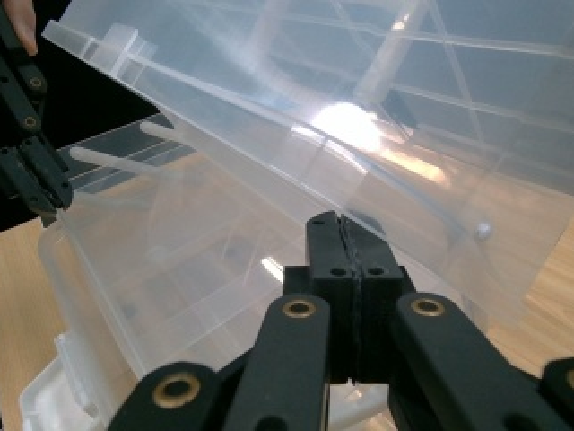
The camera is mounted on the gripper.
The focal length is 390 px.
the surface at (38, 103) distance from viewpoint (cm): 22.7
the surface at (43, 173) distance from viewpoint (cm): 21.7
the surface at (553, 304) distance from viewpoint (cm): 33.7
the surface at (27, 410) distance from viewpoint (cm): 25.0
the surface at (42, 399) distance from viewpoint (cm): 25.7
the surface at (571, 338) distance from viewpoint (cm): 30.9
